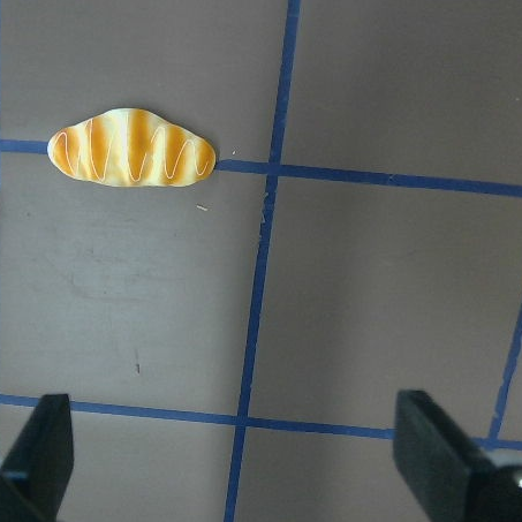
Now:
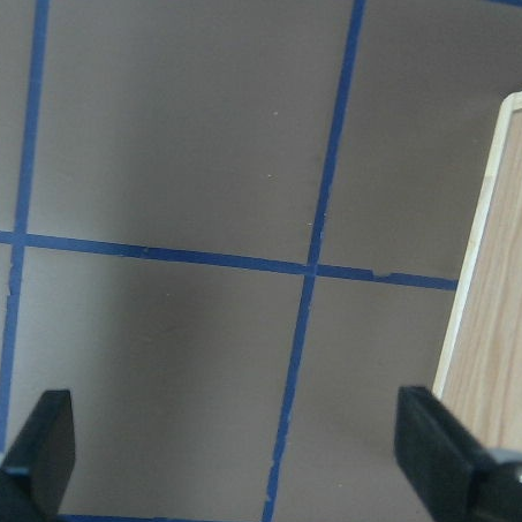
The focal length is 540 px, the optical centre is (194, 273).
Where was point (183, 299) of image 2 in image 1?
[424, 223]
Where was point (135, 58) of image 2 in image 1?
out of view
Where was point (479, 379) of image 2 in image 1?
out of view
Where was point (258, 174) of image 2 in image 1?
[506, 99]
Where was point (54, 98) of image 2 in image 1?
[312, 33]
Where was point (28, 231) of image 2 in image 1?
[281, 161]
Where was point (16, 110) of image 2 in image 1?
[277, 47]
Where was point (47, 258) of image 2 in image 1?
[298, 187]
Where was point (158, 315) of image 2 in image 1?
[399, 239]
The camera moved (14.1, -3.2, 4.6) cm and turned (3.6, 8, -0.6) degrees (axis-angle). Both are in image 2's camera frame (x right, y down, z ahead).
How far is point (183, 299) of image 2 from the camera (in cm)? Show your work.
Match in image 1: (424, 223)
Lens distortion: small
With the camera's turn undone = (424, 223) rotated by (-3.6, -8, 0.6) degrees = (339, 261)
Shift in x = 339 - 183 = 156 px
Pixels from centre = 339 - 194 = 145 px
Depth = (focal length * move right - pixels from centre * move ahead) / shift = (540 * 14.1 - 145 * 4.6) / 156 = (7614 - 667) / 156 = 6947 / 156 = 44.5 cm
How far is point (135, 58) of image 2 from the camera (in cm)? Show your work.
Match in image 1: out of view, so can't triangulate
Depth by eye ≈ 41.0 cm
